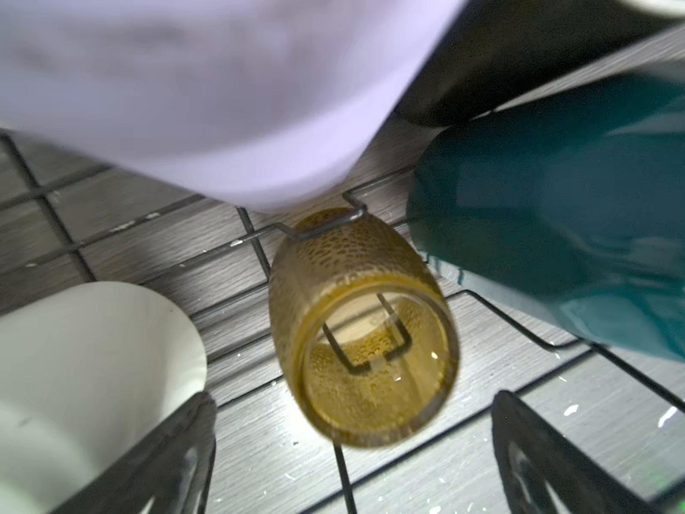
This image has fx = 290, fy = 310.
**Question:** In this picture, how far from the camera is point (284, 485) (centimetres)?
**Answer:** The depth is 19.8 cm.

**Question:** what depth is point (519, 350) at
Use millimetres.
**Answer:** About 218 mm.

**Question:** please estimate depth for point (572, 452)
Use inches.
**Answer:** 2.7 in or so.

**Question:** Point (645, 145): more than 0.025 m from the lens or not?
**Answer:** yes

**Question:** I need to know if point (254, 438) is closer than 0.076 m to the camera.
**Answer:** no

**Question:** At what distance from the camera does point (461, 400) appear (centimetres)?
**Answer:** The depth is 21.5 cm.

